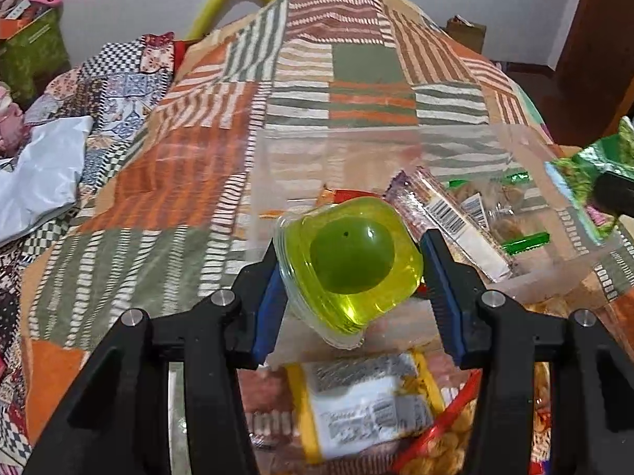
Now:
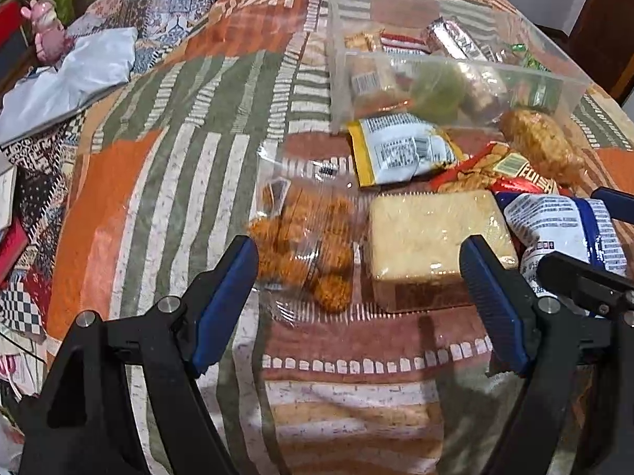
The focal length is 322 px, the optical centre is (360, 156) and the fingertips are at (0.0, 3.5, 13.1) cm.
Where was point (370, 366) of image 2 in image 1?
out of view
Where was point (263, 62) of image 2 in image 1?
[184, 247]
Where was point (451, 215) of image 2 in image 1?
out of view
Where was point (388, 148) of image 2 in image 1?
[338, 422]
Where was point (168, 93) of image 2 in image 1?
[89, 280]
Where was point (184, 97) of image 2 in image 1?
[104, 294]
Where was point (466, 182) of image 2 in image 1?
[438, 461]
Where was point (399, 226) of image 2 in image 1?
out of view
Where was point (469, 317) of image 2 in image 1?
out of view
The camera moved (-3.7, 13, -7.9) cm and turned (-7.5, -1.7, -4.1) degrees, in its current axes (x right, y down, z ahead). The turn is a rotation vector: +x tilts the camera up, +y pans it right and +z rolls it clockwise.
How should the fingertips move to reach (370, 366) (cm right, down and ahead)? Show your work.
Same point in image 1: out of view, so can't triangulate
Depth by eye: about 13.7 cm
Right of the camera: about 0.5 cm
Down from the camera: about 10.6 cm
Offset = (right, down, depth) - fingertips = (0.5, 10.6, 13.7) - (0.0, 3.5, 13.1) = (0.5, 7.1, 0.6) cm
Between the fingers? no
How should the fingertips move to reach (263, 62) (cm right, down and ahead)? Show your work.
Same point in image 1: (184, 247)
Lens distortion: too large to triangulate
Depth by eye: about 31.5 cm
Right of the camera: about -10.2 cm
Down from the camera: about -9.8 cm
Offset = (right, down, depth) - fingertips = (-10.2, -9.8, 31.5) - (0.0, 3.5, 13.1) = (-10.2, -13.3, 18.4) cm
Between the fingers? no
